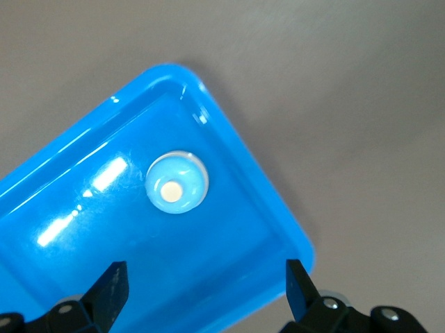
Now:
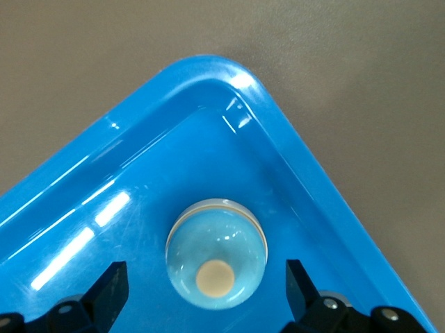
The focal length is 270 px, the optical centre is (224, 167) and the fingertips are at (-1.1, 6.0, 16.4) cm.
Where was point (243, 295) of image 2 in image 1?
[190, 204]
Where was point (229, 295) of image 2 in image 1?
[181, 203]
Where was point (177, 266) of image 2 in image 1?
[150, 184]
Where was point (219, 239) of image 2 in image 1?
[176, 171]
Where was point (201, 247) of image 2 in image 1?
[165, 175]
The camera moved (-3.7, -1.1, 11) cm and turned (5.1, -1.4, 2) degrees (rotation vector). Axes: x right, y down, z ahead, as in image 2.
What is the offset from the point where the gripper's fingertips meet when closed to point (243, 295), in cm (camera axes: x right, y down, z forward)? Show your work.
Same point in image 1: (190, 204)
Lens distortion: small
With the camera's turn undone = (190, 204) rotated by (-5.1, 1.4, -2) degrees = (198, 230)
Parallax in y = 230 - 295 = -65 px
Pixels from centre = 230 - 167 = 63 px
Depth = (focal length × move down - pixels from centre × move ahead) / parallax = (270 × (-1.1) - 63 × 11) / (-65) = (-297 - 693) / (-65) = -990 / (-65) = 15.2 cm
Right of the camera = (x - centre x) × depth / focal length = (243 - 224) × 15.2 / 270 = 1.1 cm
Down from the camera = (y - centre y) × depth / focal length = (295 - 167) × 15.2 / 270 = 7.2 cm
Offset = (right, down, depth) - fingertips = (1.1, 7.2, 15.2) - (-1.1, 6.0, 16.4) = (2.2, 1.2, -1.2) cm
Between the fingers? maybe
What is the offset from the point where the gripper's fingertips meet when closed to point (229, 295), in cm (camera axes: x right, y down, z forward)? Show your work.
Same point in image 1: (181, 203)
Lens distortion: small
With the camera's turn undone = (181, 203) rotated by (-5.1, 1.4, -2) degrees = (189, 229)
Parallax in y = 229 - 295 = -66 px
Pixels from centre = 229 - 167 = 62 px
Depth = (focal length × move down - pixels from centre × move ahead) / parallax = (270 × (-1.1) - 62 × 11) / (-66) = (-297 - 682) / (-66) = -979 / (-66) = 14.8 cm
Right of the camera = (x - centre x) × depth / focal length = (229 - 224) × 14.8 / 270 = 0.3 cm
Down from the camera = (y - centre y) × depth / focal length = (295 - 167) × 14.8 / 270 = 7.0 cm
Offset = (right, down, depth) - fingertips = (0.3, 7.0, 14.8) - (-1.1, 6.0, 16.4) = (1.4, 1.0, -1.6) cm
Between the fingers? yes
